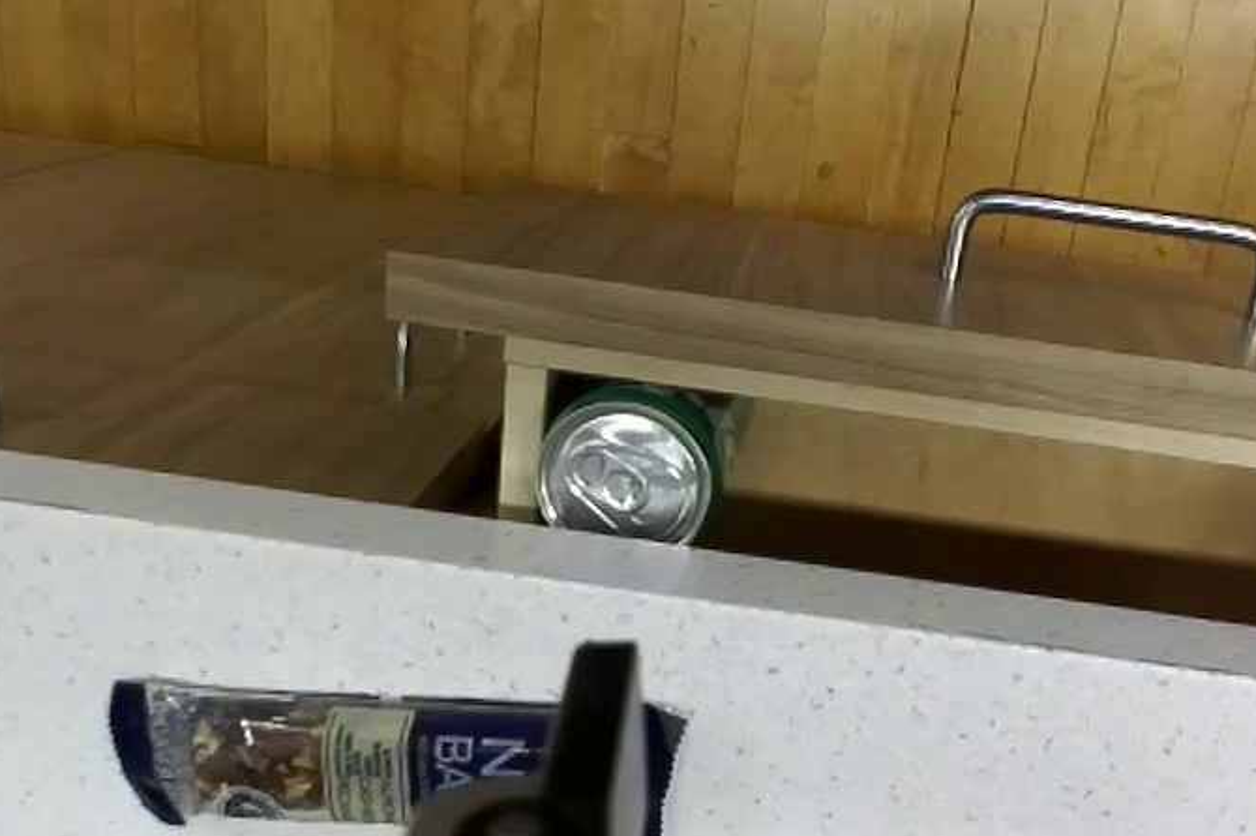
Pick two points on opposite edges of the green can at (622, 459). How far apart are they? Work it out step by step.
True span ≈ 5.6 cm
Edges: (540, 448), (724, 473)
Span in pixels = √((724 - 540)² + (473 - 448)²) = 186 px
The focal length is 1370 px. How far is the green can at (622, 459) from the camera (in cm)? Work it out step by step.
Depth = focal length · true span / span in pixels = 1370 · 5.6 / 186 = 41.2 cm
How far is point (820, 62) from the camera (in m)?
1.122
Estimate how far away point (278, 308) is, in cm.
69.9
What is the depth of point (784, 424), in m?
0.509
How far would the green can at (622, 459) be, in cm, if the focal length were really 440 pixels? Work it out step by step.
Depth = focal length · true span / span in pixels = 440 · 5.6 / 186 = 13.2 cm
